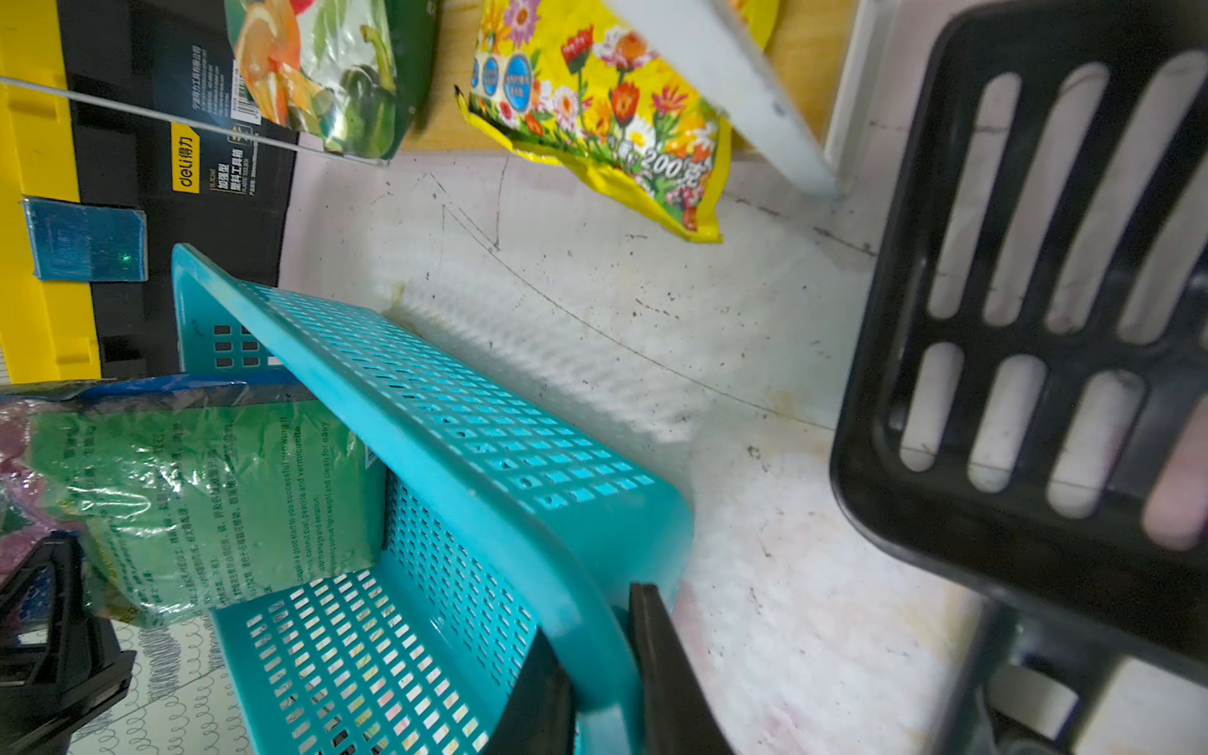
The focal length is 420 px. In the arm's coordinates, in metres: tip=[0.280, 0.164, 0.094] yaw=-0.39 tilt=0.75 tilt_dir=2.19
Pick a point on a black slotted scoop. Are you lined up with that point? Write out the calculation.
Black slotted scoop: pixel (1096, 591)
Where the gripper would land if lowered vertically: (736, 497)
Error right in the picture ≈ 0.087 m
Error up in the picture ≈ 0.006 m (measured parallel to the ground, though from here the point appears below the landing spot)
Picture right, in the arm's axes = (cos(yaw), sin(yaw)) = (cos(-0.39), sin(-0.39)) = (0.925, -0.380)
Picture up, in the arm's axes = (-sin(yaw), cos(yaw)) = (0.380, 0.925)
Move = error right × picture right + error up × picture up = 0.087 × (0.925, -0.380) + 0.006 × (0.380, 0.925) = (0.083, -0.028) m
Goal = tip + move = (0.280, 0.164) + (0.083, -0.028) = (0.363, 0.136) m
Length of the move = √(0.083² + (-0.028)²) = 0.088 m
Lined up (within 0.02 m)? 0.088 ≥ 0.02, so no
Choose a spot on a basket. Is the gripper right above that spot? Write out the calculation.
Basket: pixel (379, 659)
Where the gripper would land if lowered vertically: (736, 497)
Error right in the picture ≈ -0.229 m
Error up in the picture ≈ -0.151 m
Picture right, in the arm's axes = (cos(yaw), sin(yaw)) = (cos(-0.39), sin(-0.39)) = (0.925, -0.380)
Picture up, in the arm's axes = (-sin(yaw), cos(yaw)) = (0.380, 0.925)
Move = error right × picture right + error up × picture up = -0.229 × (0.925, -0.380) + (-0.151) × (0.380, 0.925) = (-0.269, -0.053) m
Goal = tip + move = (0.280, 0.164) + (-0.269, -0.053) = (0.011, 0.111) m
Length of the move = √((-0.269)² + (-0.053)²) = 0.274 m
Lined up (within 0.02 m)? 0.274 ≥ 0.02, so no
